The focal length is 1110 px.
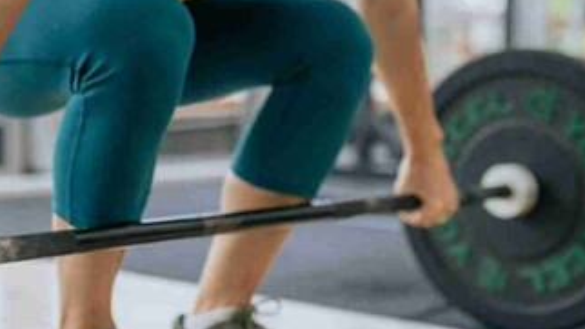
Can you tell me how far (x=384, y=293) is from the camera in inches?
85.4

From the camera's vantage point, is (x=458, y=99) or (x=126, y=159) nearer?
(x=126, y=159)

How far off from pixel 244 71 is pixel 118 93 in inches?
11.2

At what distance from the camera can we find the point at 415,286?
7.40 ft

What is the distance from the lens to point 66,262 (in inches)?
48.2

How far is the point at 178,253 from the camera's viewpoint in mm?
2593

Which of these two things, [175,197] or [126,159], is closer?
[126,159]

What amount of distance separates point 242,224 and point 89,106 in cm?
22

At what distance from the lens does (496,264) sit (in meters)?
1.75

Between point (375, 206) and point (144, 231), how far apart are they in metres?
0.39

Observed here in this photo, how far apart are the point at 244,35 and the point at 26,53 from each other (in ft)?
0.98

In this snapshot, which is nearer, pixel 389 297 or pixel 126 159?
pixel 126 159

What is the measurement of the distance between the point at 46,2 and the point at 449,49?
4708mm

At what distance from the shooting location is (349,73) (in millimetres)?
1370

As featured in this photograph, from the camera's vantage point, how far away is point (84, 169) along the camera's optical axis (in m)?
1.12

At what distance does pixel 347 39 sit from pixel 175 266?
1.17 m

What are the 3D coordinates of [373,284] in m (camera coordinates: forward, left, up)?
(2.27, -0.16, -0.24)

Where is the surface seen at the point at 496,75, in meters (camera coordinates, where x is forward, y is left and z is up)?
(1.78, -0.33, 0.14)

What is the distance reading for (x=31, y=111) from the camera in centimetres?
123

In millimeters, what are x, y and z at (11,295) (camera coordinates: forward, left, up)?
(2026, 509, -236)

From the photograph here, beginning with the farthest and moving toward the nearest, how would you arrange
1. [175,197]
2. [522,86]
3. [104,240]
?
[175,197] > [522,86] > [104,240]

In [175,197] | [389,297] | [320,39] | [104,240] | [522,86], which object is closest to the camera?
[104,240]

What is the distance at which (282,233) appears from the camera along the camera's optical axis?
1.48 metres
